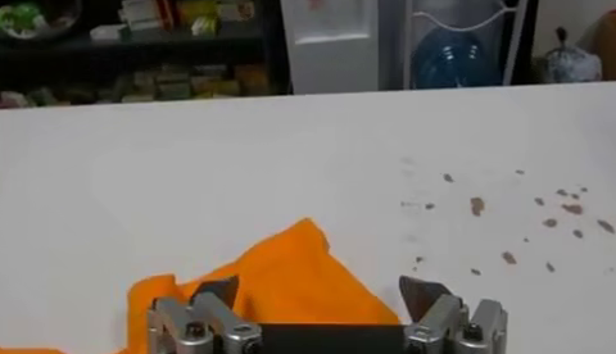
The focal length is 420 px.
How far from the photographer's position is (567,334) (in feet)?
0.65

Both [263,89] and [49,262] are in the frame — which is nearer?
[49,262]

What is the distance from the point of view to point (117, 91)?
6.002ft

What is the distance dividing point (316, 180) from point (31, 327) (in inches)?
7.78

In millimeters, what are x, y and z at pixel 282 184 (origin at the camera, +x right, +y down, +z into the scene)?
(-18, 5, 306)

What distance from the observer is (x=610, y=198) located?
26.1 cm

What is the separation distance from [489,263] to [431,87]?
1.33m

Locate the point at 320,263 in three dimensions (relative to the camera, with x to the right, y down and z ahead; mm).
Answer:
(7, 49, 238)

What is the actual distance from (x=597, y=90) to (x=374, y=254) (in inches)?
10.13

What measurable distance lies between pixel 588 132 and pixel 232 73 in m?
1.62

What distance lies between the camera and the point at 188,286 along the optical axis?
9.40 inches

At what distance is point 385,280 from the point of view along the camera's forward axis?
23.3 cm

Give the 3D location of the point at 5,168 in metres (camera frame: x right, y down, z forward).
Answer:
(-0.269, -0.007, 0.365)

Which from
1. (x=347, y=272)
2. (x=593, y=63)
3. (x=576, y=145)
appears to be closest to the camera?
(x=347, y=272)

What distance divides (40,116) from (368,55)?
3.687ft

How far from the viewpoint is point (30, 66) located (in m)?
1.88

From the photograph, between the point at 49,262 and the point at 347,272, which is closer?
the point at 347,272

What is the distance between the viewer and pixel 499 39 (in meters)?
1.42

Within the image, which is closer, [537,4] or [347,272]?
[347,272]

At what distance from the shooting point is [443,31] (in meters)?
1.46

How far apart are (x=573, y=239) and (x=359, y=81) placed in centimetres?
126.3

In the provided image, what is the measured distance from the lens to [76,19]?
167.6cm

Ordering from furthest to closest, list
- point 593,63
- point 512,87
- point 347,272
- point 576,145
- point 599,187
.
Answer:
point 593,63
point 512,87
point 576,145
point 599,187
point 347,272
